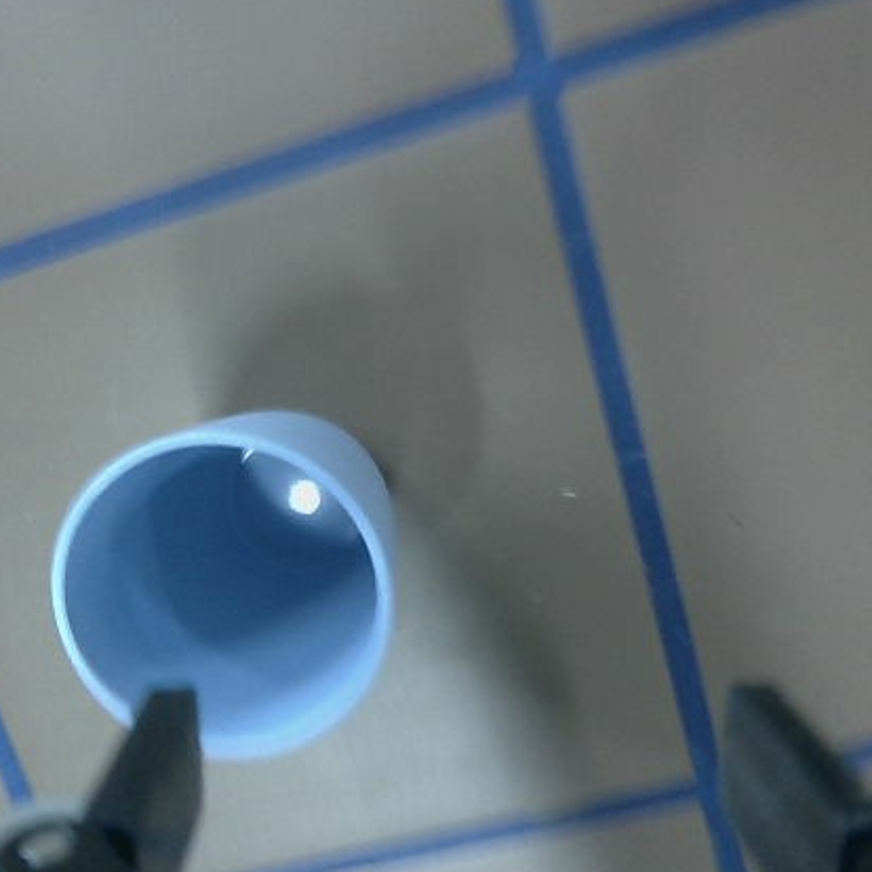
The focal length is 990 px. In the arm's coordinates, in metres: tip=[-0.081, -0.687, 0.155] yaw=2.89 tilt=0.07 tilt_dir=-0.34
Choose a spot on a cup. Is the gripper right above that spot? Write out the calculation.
Cup: at (226, 552)
Spot straight below the gripper: (471, 495)
Error right in the image ≈ -0.077 m
Error up in the image ≈ -0.015 m
Image right, in the arm's axes = (cos(yaw), sin(yaw)) = (cos(2.89), sin(2.89)) = (-0.969, 0.249)
Image up, in the arm's axes = (-sin(yaw), cos(yaw)) = (-0.249, -0.969)
Move = error right * image right + error up * image up = -0.077 * (-0.969, 0.249) + (-0.015) * (-0.249, -0.969) = (0.078, -0.005) m
New position = tip + move = (-0.081, -0.687) + (0.078, -0.005) = (-0.003, -0.692) m
Length of the move = sqrt(0.078^2 + (-0.005)^2) = 0.078 m
Lined up (within 0.02 m)? 0.078 >= 0.02, so no
